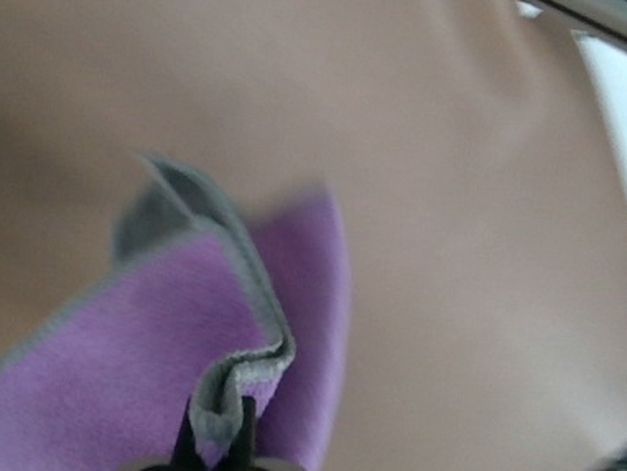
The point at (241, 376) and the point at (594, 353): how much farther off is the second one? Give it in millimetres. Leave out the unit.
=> 893
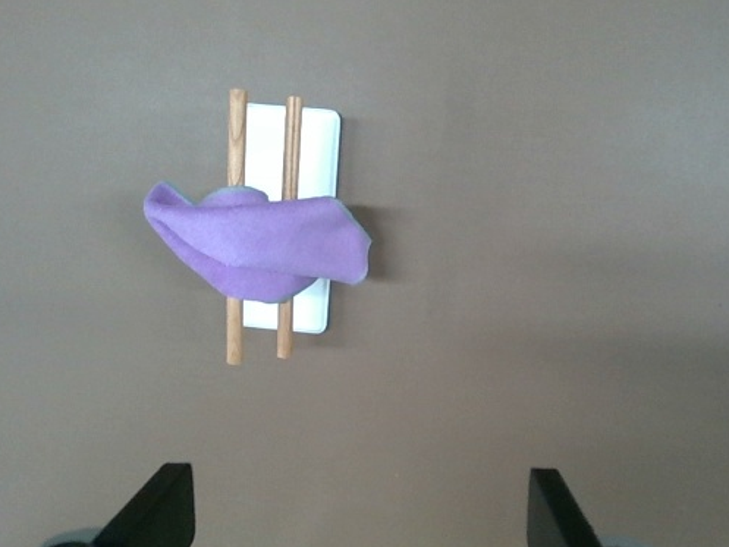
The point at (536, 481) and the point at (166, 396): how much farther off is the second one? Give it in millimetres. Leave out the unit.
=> 535
